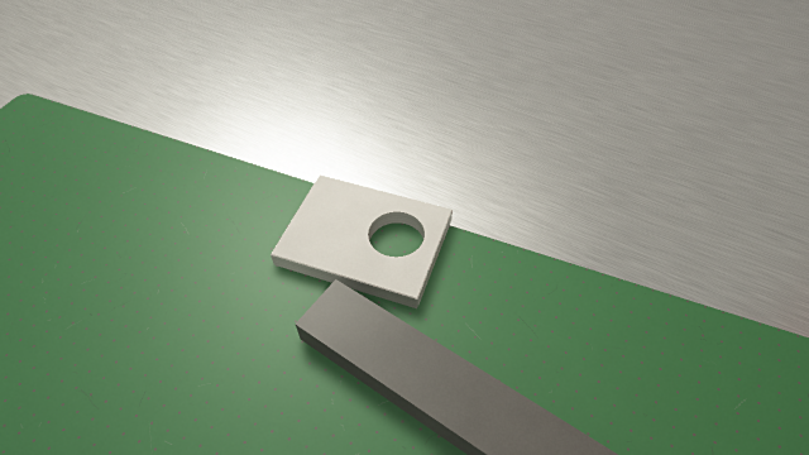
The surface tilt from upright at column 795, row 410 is 90°.
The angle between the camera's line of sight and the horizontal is 52°.
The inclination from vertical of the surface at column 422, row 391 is 90°.
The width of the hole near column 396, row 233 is 3 centimeters.
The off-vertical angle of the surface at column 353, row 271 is 89°.
